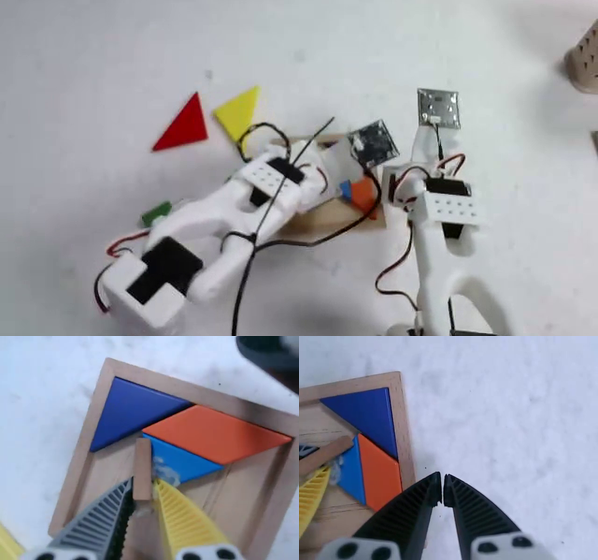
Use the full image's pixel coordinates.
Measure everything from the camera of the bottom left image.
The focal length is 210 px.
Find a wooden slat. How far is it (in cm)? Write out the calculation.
Pixel: (142, 460)
Edges: (142, 437), (142, 500)
Apparent size = 500 - 437 = 63 px
Actual size ≈ 3.4 cm
Depth = focal length × actual size / apparent size = 210 × 3.4 / 63 = 11.3 cm
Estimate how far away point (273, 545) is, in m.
0.111
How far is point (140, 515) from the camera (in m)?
0.119
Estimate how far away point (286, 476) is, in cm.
10.3
